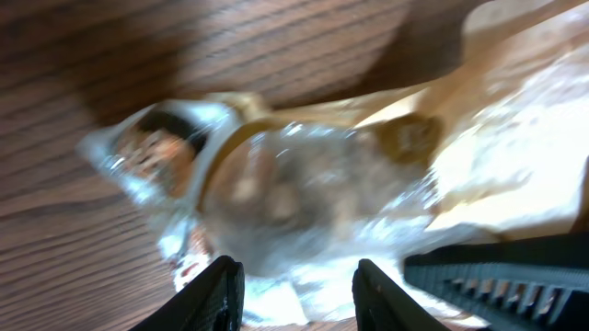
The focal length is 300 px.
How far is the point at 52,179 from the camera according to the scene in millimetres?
114

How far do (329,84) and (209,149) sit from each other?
63 mm

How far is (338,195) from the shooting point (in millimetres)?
119

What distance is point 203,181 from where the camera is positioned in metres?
0.119

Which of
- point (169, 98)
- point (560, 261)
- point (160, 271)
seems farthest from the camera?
point (160, 271)

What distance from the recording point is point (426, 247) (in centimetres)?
12.0

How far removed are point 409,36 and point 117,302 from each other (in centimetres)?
19.7

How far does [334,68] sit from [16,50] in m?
0.115

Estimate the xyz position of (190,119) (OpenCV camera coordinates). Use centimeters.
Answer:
(-4.0, -1.8, 11.5)

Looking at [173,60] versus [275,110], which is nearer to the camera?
[173,60]

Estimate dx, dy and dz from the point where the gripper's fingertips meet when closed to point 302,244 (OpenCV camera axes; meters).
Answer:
(0.004, -0.002, 0.026)

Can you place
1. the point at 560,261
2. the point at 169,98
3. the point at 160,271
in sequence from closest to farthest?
the point at 560,261 < the point at 169,98 < the point at 160,271

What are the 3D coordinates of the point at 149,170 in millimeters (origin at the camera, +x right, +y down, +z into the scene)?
(-54, 2, 111)

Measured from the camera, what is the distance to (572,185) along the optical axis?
4.37 inches

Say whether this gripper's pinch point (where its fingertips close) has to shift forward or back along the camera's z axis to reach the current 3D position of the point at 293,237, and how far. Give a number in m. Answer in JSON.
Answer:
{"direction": "forward", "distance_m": 0.025}

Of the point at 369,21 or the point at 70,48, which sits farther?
the point at 369,21

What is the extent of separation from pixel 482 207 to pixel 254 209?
86mm

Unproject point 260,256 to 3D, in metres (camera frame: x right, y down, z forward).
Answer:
(-0.014, 0.037, 0.123)

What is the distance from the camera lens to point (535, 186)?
10.9 cm

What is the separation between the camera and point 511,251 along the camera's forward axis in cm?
10.4

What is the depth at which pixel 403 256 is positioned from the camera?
4.88 inches

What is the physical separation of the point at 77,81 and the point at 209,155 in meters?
0.051

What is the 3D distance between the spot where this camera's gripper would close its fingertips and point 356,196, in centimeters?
4.0

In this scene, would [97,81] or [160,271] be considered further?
[160,271]

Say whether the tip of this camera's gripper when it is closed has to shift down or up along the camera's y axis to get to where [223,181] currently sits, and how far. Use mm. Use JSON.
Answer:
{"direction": "up", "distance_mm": 28}

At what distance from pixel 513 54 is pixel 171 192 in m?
0.131

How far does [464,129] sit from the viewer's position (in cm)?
10.1
